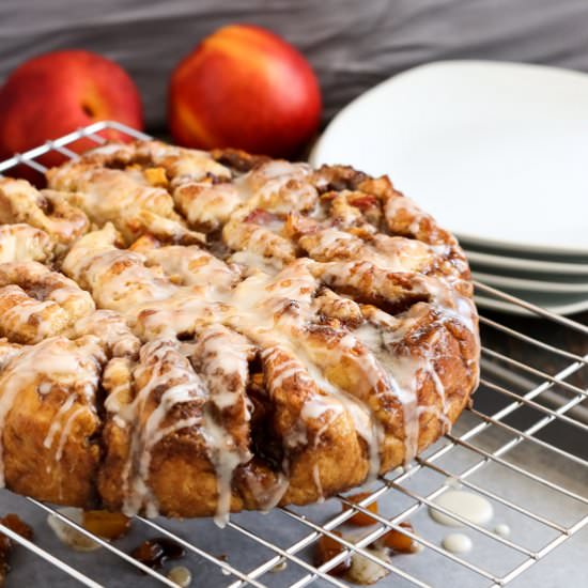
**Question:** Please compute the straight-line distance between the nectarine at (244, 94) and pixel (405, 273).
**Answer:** 22.8 centimetres

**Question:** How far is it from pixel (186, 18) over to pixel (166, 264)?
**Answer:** 29.2 centimetres

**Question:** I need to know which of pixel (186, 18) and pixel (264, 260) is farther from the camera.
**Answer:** pixel (186, 18)

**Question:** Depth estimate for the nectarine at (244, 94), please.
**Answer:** 79.8 centimetres

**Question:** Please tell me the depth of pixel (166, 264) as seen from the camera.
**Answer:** 60.6 centimetres

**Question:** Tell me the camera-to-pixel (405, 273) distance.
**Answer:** 59.6 centimetres

